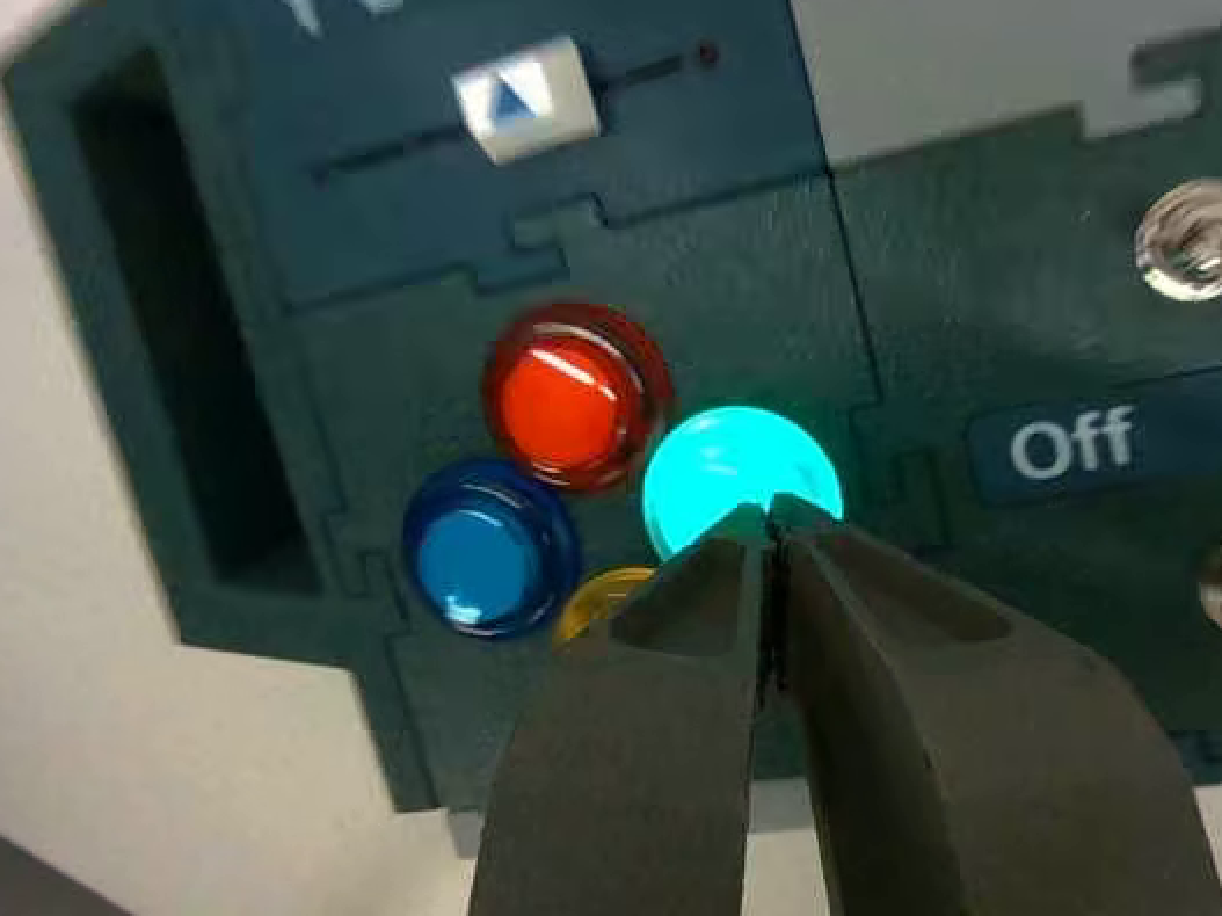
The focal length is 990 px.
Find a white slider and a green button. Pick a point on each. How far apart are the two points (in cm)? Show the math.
White slider: at (522, 96), depth ≈ 14.5 cm
Green button: at (736, 478), depth ≈ 15.6 cm
Offset across the image ≈ 6.6 cm
Depth offset = 15.6 - 14.5 = 1.1 cm
Straight-line distance = √(offset across the image² + depth offset²) = √(6.6² + 1.1²) = 6.7 cm
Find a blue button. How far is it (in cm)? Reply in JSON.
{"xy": [488, 548], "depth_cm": 16.6}
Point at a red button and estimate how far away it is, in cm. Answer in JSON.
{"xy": [573, 393], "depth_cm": 15.8}
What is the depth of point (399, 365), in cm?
17.2
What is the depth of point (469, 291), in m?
0.167
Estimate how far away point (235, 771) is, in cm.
30.9
